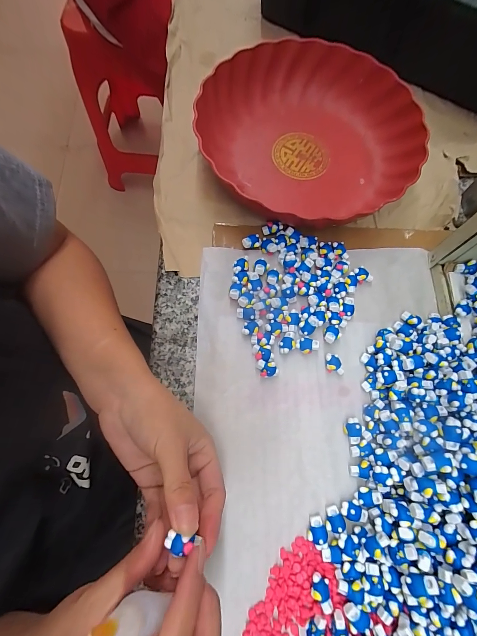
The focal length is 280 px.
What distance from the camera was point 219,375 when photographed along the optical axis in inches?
10.33

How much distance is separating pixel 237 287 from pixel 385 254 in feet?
0.541

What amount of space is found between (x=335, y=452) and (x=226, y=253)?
218mm

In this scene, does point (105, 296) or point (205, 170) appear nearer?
point (105, 296)

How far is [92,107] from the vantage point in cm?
97.1

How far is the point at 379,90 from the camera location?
13.31 inches

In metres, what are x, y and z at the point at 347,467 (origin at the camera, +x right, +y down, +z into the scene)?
(0.095, 0.130, 0.234)

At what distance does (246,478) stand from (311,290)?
0.183m

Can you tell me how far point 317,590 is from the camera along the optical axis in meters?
0.191

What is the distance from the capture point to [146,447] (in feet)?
0.628

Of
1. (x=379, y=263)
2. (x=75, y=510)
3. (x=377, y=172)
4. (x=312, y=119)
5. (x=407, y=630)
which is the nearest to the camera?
(x=407, y=630)

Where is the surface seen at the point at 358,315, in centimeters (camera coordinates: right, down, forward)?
(12.2, -0.1, 28.3)

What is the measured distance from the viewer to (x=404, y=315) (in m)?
0.277

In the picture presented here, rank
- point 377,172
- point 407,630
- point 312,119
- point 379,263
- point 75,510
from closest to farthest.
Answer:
point 407,630 → point 75,510 → point 379,263 → point 377,172 → point 312,119

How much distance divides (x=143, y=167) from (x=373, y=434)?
1.217 metres

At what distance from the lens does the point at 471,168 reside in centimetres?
33.0

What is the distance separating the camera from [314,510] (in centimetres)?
22.3

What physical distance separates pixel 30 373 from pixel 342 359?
255mm

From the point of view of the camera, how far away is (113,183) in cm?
122.9

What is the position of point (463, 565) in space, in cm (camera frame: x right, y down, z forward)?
(15.1, 16.6, 17.3)

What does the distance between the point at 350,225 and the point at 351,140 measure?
0.118 m

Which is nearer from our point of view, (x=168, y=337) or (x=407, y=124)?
(x=168, y=337)

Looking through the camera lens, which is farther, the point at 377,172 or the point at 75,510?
the point at 377,172
